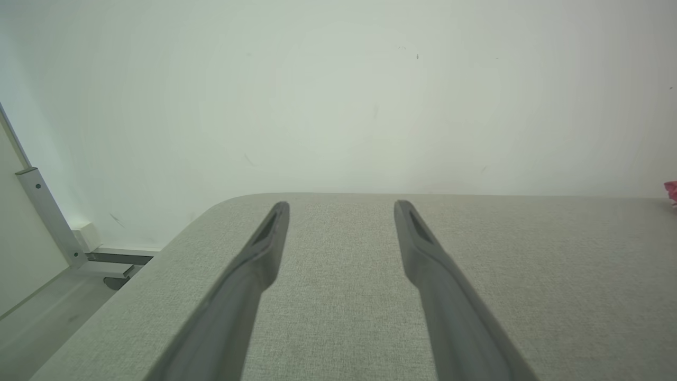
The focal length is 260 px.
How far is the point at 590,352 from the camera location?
0.202m

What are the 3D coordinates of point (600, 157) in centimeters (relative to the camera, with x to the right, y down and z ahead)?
(61.9, -10.3, 58.2)

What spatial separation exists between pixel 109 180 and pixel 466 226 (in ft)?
3.021

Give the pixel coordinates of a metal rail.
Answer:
(42, 211)

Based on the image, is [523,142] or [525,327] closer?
[525,327]

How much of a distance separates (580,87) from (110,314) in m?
0.892

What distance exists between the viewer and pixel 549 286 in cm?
26.1

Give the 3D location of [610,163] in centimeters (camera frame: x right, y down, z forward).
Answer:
(64.8, -9.0, 58.5)

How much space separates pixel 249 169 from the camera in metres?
0.661

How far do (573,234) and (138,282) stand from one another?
22.75 inches

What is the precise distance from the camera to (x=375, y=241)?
0.341 metres

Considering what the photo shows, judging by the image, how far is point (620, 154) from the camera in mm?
574

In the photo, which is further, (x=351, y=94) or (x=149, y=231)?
(x=149, y=231)

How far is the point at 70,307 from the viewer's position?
728 millimetres

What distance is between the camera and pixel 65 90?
2.042 ft

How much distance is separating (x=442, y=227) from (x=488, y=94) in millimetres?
368

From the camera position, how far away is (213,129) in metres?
0.627

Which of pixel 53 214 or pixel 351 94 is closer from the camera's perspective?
pixel 351 94
